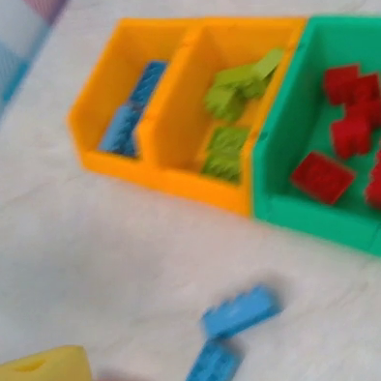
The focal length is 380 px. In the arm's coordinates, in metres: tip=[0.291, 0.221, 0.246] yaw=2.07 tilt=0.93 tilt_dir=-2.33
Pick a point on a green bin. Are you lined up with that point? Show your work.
Green bin: at (323, 219)
Spot straight below the gripper: (354, 379)
Gap right in the image ≈ -0.004 m
Gap up in the image ≈ 0.116 m
Image right, in the arm's axes = (cos(yaw), sin(yaw)) = (cos(2.07), sin(2.07)) = (-0.479, 0.878)
Image up, in the arm's axes = (-sin(yaw), cos(yaw)) = (-0.878, -0.479)
Move = gap right * image right + gap up * image up = -0.004 * (-0.479, 0.878) + 0.116 * (-0.878, -0.479) = (-0.100, -0.059) m
Target = tip + move = (0.291, 0.221) + (-0.100, -0.059) = (0.191, 0.162) m
Length of the move = sqrt((-0.100)^2 + (-0.059)^2) = 0.116 m
Lined up (within 0.02 m)? 0.116 >= 0.02, so no
